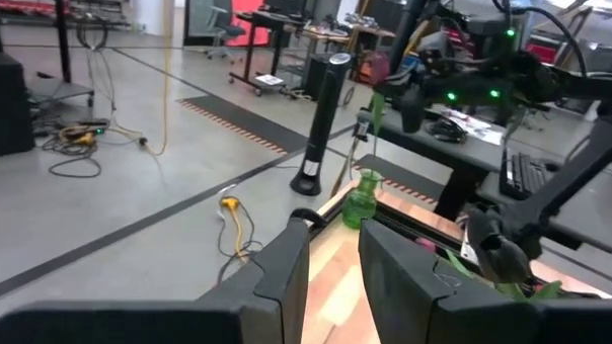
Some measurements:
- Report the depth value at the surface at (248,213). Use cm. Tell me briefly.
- Seen from the camera, the surface at (248,213) lies at a depth of 213.6 cm.
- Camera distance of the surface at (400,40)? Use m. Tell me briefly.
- Looking through the camera, the surface at (400,40) is about 1.021 m away.
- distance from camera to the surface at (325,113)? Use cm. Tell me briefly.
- Relative to the camera, the surface at (325,113) sits at a depth of 223.4 cm.
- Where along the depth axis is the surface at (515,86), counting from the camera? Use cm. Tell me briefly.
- The estimated depth of the surface at (515,86) from the camera is 49.3 cm.
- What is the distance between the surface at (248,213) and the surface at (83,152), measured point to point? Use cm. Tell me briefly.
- distance from the surface at (248,213) to the surface at (83,152) is roughly 128.2 cm
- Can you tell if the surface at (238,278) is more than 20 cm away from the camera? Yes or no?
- no
